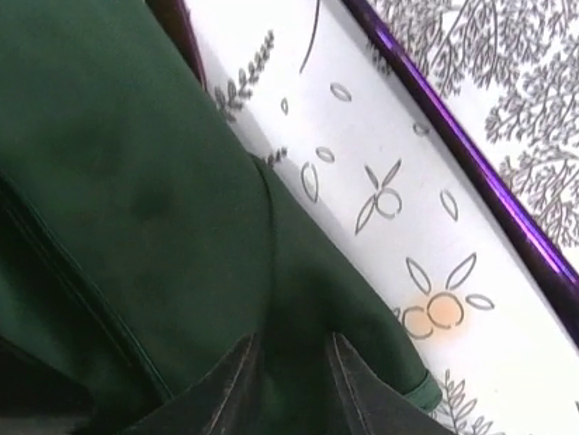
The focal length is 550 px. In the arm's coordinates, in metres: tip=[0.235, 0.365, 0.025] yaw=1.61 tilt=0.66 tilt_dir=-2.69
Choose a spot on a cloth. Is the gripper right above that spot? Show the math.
Cloth: pixel (63, 158)
Where the gripper would land: (291, 347)
Gap right in the picture ≈ -0.063 m
Gap up in the picture ≈ 0.050 m
Picture right, in the arm's axes = (cos(yaw), sin(yaw)) = (cos(1.61), sin(1.61)) = (-0.039, 0.999)
Picture up, in the arm's axes = (-sin(yaw), cos(yaw)) = (-0.999, -0.039)
Move = gap right × picture right + gap up × picture up = -0.063 × (-0.039, 0.999) + 0.050 × (-0.999, -0.039) = (-0.047, -0.065) m
Target = tip + move = (0.235, 0.365) + (-0.047, -0.065) = (0.188, 0.300) m
Length of the move = √((-0.047)² + (-0.065)²) = 0.080 m
Lined up (within 0.02 m)? 0.080 ≥ 0.02, so no
